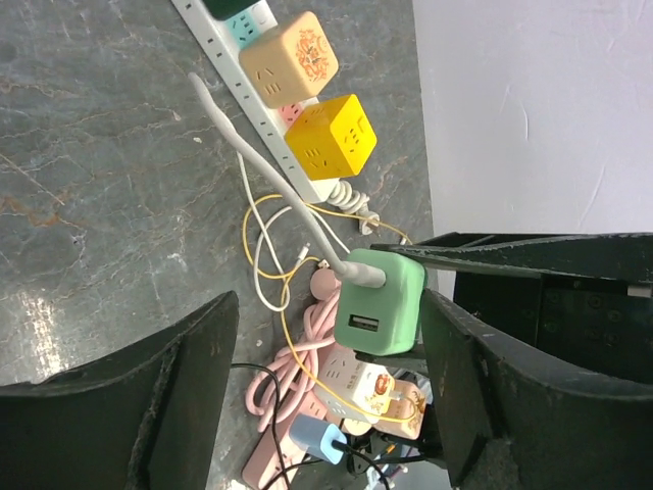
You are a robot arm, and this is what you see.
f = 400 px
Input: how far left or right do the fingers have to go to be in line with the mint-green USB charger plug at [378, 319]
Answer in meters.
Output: 0.019 meters right
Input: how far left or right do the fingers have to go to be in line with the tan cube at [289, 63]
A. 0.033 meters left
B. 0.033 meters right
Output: A. 0.033 meters left
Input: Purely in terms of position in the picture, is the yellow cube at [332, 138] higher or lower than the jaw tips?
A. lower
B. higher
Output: B. higher
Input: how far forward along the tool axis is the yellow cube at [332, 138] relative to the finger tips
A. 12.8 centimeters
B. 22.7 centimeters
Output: B. 22.7 centimeters
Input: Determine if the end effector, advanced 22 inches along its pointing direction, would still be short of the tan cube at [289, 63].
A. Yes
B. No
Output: B. No
